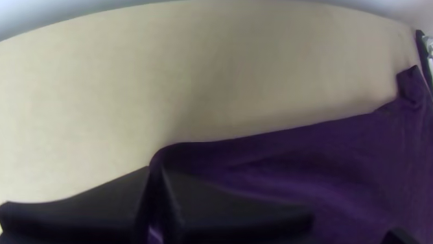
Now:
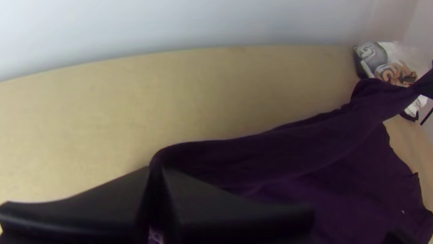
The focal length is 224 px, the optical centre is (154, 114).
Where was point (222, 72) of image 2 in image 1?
[309, 61]
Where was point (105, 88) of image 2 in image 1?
[66, 103]
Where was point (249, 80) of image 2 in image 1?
[346, 84]
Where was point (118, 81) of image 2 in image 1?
[97, 80]
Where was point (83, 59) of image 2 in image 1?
[48, 3]
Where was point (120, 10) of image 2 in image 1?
out of view
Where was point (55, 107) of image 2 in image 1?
out of view
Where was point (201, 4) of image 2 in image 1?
out of view
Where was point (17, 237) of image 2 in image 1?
on the gripper
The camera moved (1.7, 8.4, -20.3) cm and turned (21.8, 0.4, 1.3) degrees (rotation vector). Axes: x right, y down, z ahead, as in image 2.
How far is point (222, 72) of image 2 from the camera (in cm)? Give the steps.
In image 1: (309, 61)
Lens distortion: too large to triangulate
Depth: about 36.8 cm
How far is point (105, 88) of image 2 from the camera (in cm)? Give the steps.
In image 1: (66, 103)
Lens distortion: too large to triangulate
Depth: about 33.3 cm
